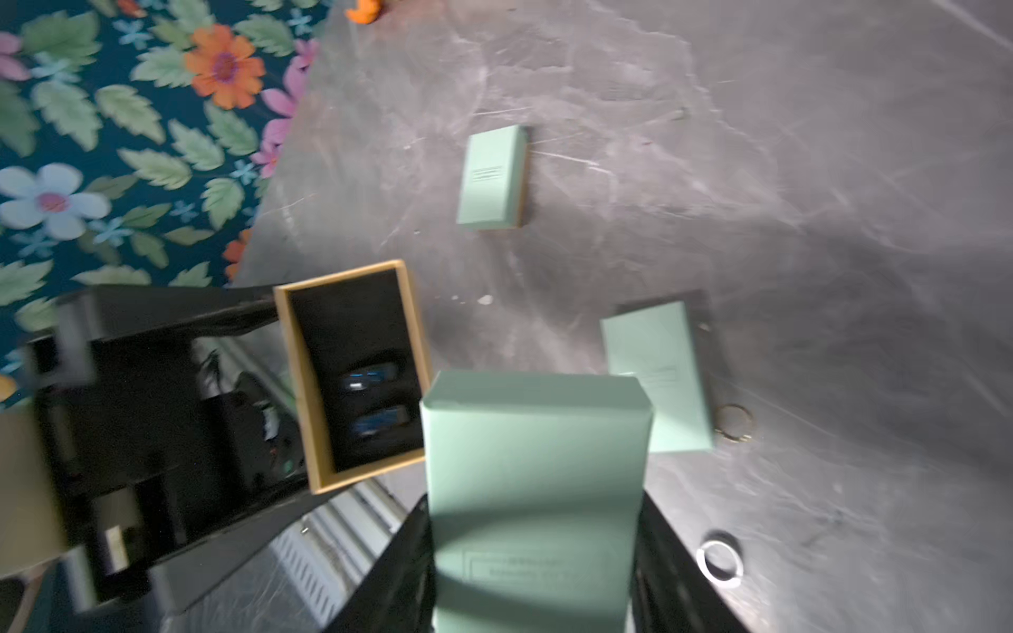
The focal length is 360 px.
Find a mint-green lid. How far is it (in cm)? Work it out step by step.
Location: (535, 439)
Opposite edges: (428, 502), (641, 502)
Size in pixels = 641 - 428 = 213 px
Physical size: about 4.9 cm
Depth = focal length * physical size / size in pixels = 360 * 4.9 / 213 = 8.3 cm
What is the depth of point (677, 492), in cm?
22.2
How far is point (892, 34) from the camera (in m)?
0.208
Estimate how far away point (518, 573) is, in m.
0.086
